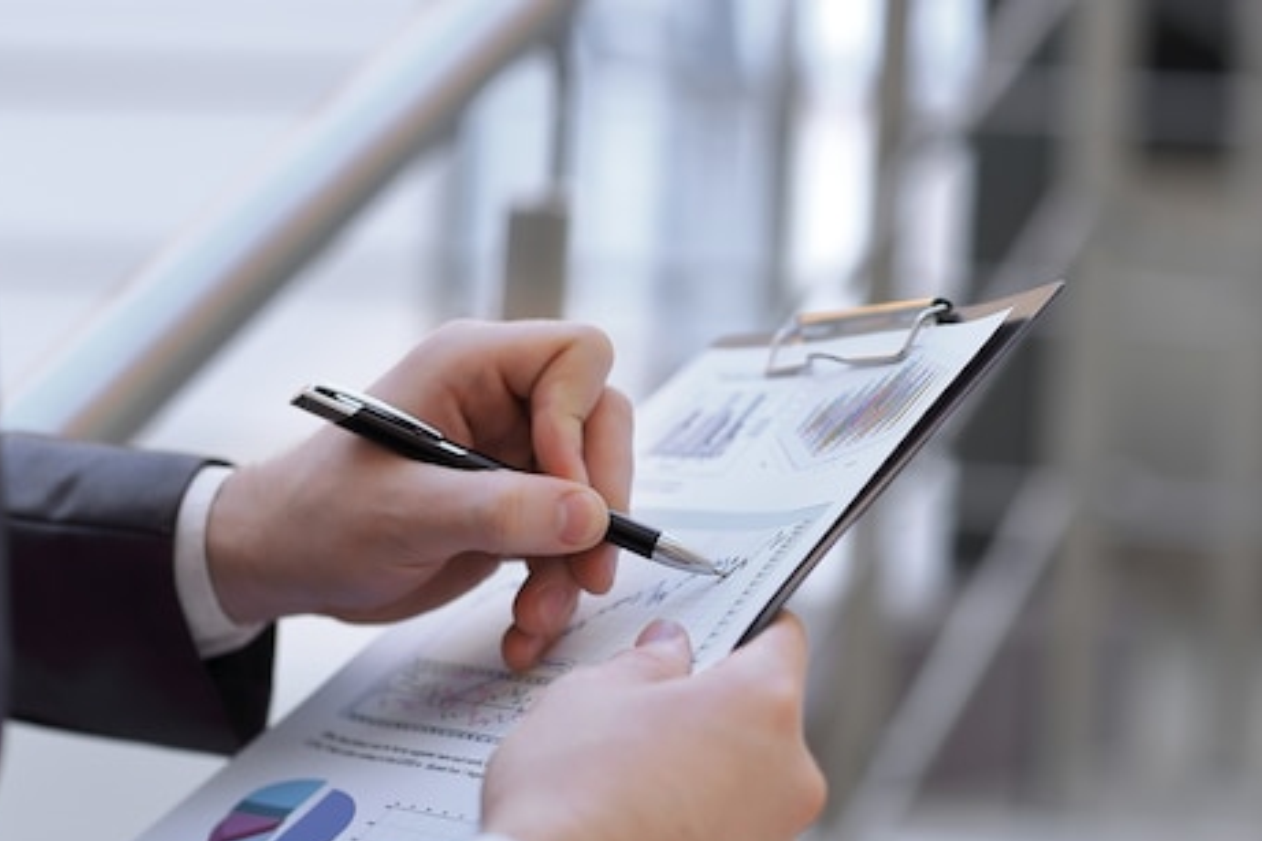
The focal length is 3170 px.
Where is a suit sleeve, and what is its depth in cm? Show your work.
Location: (113, 601)
Endpoints: (31, 436), (184, 746)
Size in the image = sqrt((184 - 31)**2 + (746 - 436)**2) = 346 px
True size ~ 11.2 cm
Depth = focal length * true size / size in the image = 3170 * 11.2 / 346 = 102.6 cm
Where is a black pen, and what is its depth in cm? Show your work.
Location: (458, 456)
Endpoints: (305, 390), (721, 576)
Size in the image = sqrt((721 - 305)**2 + (576 - 390)**2) = 456 px
True size ~ 13.4 cm
Depth = focal length * true size / size in the image = 3170 * 13.4 / 456 = 93.2 cm
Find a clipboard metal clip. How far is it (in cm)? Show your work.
Location: (850, 324)
Endpoints: (765, 362), (954, 308)
Size in the image = sqrt((954 - 765)**2 + (362 - 308)**2) = 197 px
True size ~ 6.2 cm
Depth = focal length * true size / size in the image = 3170 * 6.2 / 197 = 99.8 cm
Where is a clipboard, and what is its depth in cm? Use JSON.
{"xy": [420, 661], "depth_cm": 96.4}
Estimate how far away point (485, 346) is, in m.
0.98
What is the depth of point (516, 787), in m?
0.81
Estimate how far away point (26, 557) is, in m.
1.03
